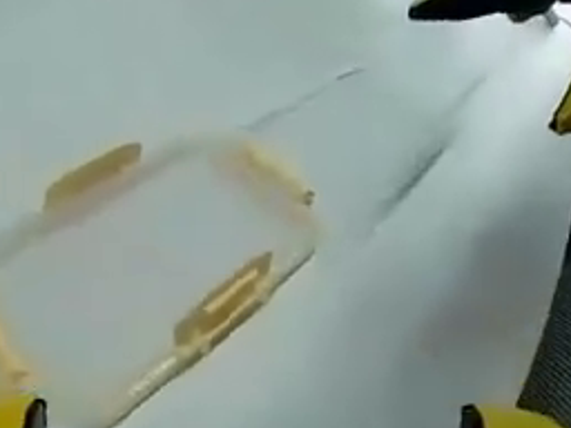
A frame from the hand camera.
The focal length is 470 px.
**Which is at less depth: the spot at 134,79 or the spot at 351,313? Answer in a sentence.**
Of the spot at 134,79 and the spot at 351,313, nearest the camera position is the spot at 351,313.

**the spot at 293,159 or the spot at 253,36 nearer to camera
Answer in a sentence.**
Between the spot at 293,159 and the spot at 253,36, the one closer to the camera is the spot at 293,159.

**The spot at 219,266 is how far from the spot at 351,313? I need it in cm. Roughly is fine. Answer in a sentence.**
The direct distance between the spot at 351,313 and the spot at 219,266 works out to 7 cm.

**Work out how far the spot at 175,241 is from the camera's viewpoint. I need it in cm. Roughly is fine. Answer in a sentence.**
The spot at 175,241 lies at roughly 25 cm from the camera.

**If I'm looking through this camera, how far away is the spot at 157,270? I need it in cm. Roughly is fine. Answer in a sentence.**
The spot at 157,270 appears at a camera distance of 23 cm.

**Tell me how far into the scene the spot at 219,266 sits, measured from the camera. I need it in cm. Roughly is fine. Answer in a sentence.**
Looking through the camera, the spot at 219,266 is about 24 cm away.

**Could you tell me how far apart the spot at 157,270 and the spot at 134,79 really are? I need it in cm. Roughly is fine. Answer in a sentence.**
A string stretched from the spot at 157,270 to the spot at 134,79 would measure 18 cm.

